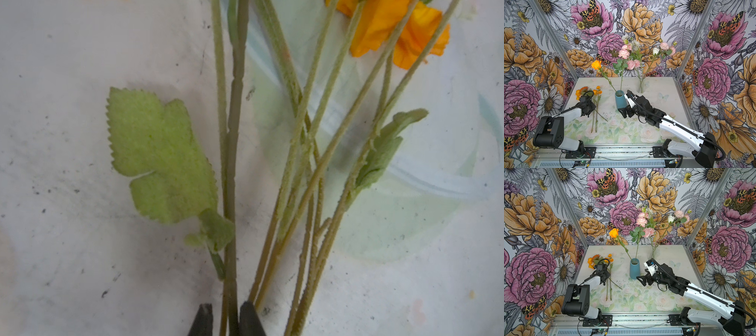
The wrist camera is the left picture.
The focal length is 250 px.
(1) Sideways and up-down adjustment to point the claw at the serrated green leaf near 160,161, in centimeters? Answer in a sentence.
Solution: In the wrist camera view, aligning the jaws with the serrated green leaf near 160,161 takes a move of 2.6 cm to the left and 4.6 cm up.
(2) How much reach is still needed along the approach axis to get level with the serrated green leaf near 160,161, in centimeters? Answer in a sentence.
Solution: For the fingertips to be even with the serrated green leaf near 160,161, the arm must advance 3.4 cm.
